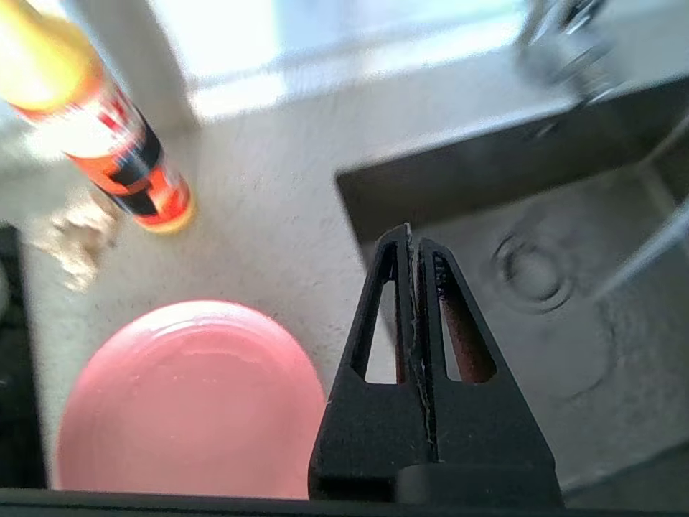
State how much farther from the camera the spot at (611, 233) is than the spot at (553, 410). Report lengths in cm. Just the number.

8.9

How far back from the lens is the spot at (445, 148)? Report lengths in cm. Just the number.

51.0

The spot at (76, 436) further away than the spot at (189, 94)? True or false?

false

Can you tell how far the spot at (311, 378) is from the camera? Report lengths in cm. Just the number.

38.5

